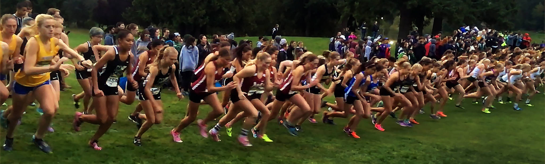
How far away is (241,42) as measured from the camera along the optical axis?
1186 cm

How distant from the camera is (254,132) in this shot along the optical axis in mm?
8602

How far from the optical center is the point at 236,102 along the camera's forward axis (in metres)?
7.52

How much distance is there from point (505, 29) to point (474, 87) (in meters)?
26.8

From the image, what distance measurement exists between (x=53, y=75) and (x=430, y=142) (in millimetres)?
6639

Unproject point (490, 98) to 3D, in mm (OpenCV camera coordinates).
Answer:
(6185, 477, 14258)

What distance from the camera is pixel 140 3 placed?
145 feet

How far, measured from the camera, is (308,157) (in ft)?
24.9

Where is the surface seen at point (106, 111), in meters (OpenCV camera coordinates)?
(-2.19, 0.39, 6.61)

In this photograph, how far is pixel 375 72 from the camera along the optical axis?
9.75m

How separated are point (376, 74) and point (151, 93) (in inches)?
182

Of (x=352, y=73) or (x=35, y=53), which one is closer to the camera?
(x=35, y=53)

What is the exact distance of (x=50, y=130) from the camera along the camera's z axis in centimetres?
774

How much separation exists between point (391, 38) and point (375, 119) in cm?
4550

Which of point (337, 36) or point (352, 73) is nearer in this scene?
point (352, 73)

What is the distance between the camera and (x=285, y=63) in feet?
32.6

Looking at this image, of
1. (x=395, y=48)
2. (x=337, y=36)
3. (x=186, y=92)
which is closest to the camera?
(x=186, y=92)

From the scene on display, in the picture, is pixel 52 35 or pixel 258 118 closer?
pixel 52 35

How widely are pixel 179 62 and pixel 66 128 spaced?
5.29m

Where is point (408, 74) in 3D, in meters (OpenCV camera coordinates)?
(2.86, -0.16, 10.54)

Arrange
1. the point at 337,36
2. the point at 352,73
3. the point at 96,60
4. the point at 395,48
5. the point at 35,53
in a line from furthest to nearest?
1. the point at 395,48
2. the point at 337,36
3. the point at 352,73
4. the point at 96,60
5. the point at 35,53

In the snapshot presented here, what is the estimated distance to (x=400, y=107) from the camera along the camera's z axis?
11422 mm

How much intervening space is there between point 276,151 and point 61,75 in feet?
17.1
